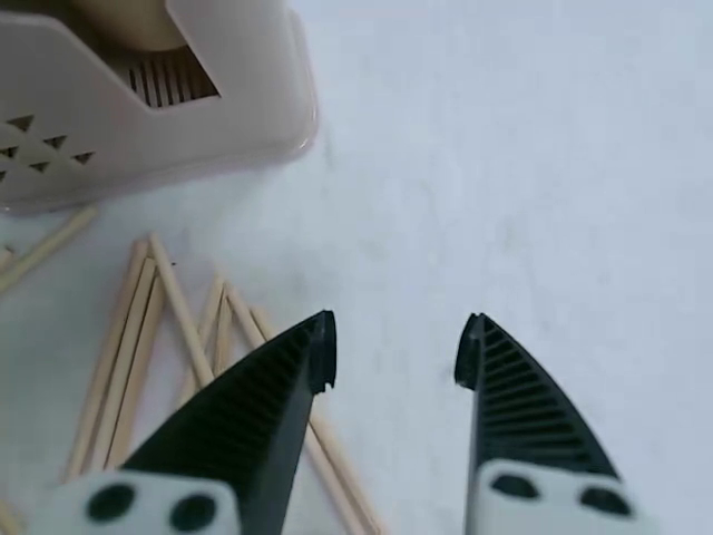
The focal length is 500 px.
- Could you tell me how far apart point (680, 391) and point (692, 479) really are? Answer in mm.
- 33mm
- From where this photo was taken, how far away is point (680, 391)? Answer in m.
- 0.195m
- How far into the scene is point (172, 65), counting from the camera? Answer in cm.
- 14.1cm
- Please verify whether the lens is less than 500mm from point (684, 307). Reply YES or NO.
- YES
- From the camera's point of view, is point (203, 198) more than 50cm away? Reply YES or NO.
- NO
